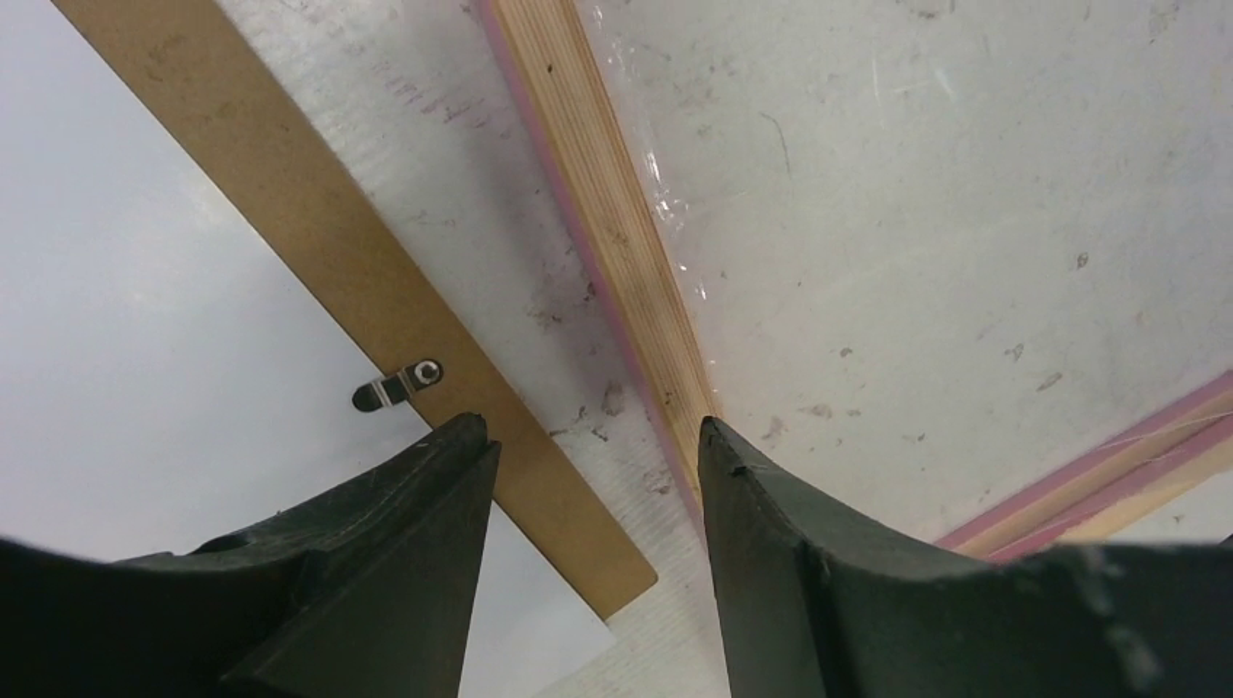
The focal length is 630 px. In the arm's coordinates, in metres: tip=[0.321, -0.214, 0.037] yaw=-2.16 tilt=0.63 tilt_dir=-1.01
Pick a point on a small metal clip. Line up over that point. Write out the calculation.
Small metal clip: at (391, 388)
Where the gripper would land: (566, 388)
Offset right in the image ≈ -0.046 m
Offset up in the image ≈ 0.005 m
Image right, in the arm's axes = (cos(yaw), sin(yaw)) = (cos(-2.16), sin(-2.16)) = (-0.556, -0.831)
Image up, in the arm's axes = (-sin(yaw), cos(yaw)) = (0.831, -0.556)
Move = offset right * image right + offset up * image up = -0.046 * (-0.556, -0.831) + 0.005 * (0.831, -0.556) = (0.030, 0.035) m
New position = tip + move = (0.321, -0.214) + (0.030, 0.035) = (0.351, -0.179) m
Distance to move = sqrt(0.030^2 + 0.035^2) = 0.046 m
Lined up before the move (within 0.02 m)? 0.046 >= 0.02, so no
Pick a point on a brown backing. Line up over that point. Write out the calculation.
Brown backing: at (173, 47)
Where the gripper would land: (566, 388)
Offset right in the image ≈ -0.080 m
Offset up in the image ≈ 0.082 m
Image right, in the arm's axes = (cos(yaw), sin(yaw)) = (cos(-2.16), sin(-2.16)) = (-0.556, -0.831)
Image up, in the arm's axes = (-sin(yaw), cos(yaw)) = (0.831, -0.556)
Move = offset right * image right + offset up * image up = -0.080 * (-0.556, -0.831) + 0.082 * (0.831, -0.556) = (0.113, 0.021) m
New position = tip + move = (0.321, -0.214) + (0.113, 0.021) = (0.434, -0.193) m
Distance to move = sqrt(0.113^2 + 0.021^2) = 0.115 m
Lined up before the move (within 0.02 m)? 0.115 >= 0.02, so no
